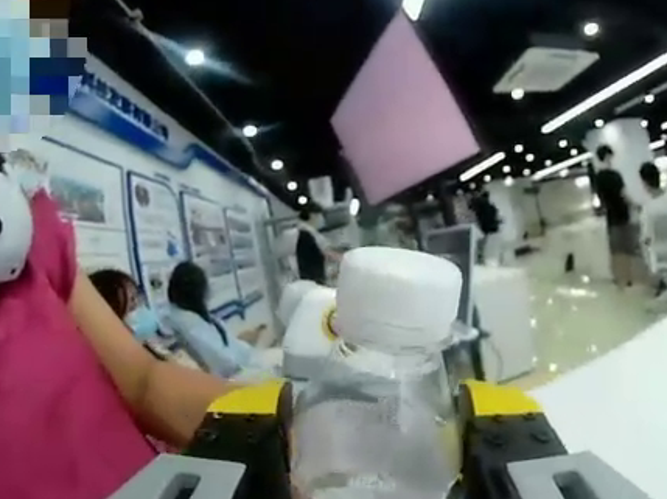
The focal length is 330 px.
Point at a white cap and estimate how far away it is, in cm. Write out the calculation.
Position in the image: (398, 294)
Edge pixels: (338, 292), (457, 303)
Apparent size = √((457 − 338)² + (303 − 292)²) = 120 px
True size ≈ 3.3 cm
Depth = focal length × true size ÷ apparent size = 330 × 3.3 ÷ 120 = 9.1 cm
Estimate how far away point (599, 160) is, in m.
2.854
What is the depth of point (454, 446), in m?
0.079
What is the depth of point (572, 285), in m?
3.927
